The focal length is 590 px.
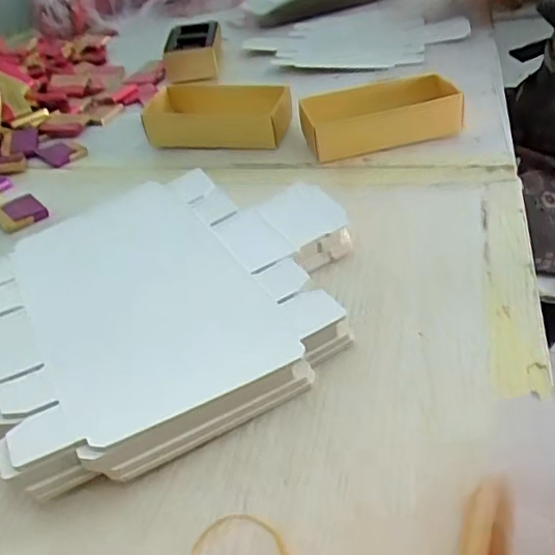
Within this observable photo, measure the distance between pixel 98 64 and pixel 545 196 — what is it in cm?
57.0

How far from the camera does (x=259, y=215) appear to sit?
35.5 cm

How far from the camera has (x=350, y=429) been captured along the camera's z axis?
0.848 feet

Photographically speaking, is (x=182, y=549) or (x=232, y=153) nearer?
(x=182, y=549)

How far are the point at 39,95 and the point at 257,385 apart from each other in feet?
1.581

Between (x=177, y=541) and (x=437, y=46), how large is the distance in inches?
21.99

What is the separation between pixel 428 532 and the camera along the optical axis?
214 mm

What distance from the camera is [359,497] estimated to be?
231 mm

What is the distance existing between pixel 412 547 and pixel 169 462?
0.103 meters

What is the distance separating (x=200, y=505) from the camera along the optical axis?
9.25 inches

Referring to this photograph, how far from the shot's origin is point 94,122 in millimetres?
567

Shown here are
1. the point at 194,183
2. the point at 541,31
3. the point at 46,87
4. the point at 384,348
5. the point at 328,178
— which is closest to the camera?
the point at 384,348

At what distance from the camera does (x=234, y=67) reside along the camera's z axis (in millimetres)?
661

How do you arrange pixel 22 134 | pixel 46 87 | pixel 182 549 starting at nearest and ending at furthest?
pixel 182 549 < pixel 22 134 < pixel 46 87

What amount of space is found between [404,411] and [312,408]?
1.61 inches

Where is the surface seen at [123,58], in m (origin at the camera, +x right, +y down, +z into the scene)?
(-0.233, -0.331, 0.893)

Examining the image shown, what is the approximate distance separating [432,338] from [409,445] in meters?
0.065

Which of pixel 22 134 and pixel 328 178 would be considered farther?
pixel 22 134

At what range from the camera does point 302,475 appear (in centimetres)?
24.1

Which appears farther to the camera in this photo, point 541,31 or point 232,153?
point 541,31

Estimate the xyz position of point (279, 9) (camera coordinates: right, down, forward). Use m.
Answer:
(0.002, -0.340, 0.750)

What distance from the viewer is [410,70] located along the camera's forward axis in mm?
586

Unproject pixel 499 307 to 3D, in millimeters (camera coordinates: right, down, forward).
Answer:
(113, 15, 300)
